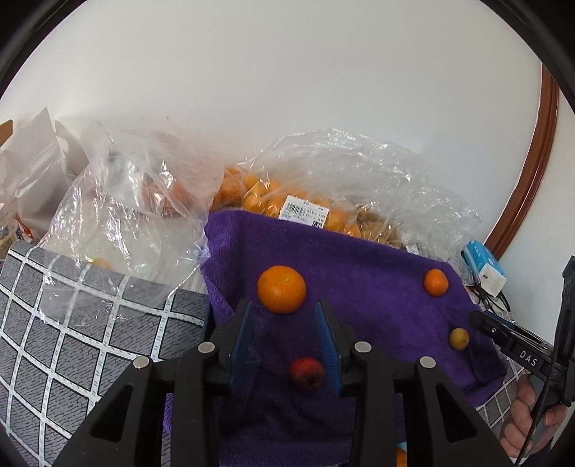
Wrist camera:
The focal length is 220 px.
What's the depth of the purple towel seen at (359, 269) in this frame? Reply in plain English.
Depth: 0.248 m.
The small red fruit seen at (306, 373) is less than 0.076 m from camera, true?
No.
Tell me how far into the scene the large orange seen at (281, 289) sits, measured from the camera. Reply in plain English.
It's 0.163 m away.
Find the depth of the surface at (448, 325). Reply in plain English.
Its depth is about 0.215 m.
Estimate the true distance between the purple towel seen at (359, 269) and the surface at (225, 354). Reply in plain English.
Just about 0.207 m.
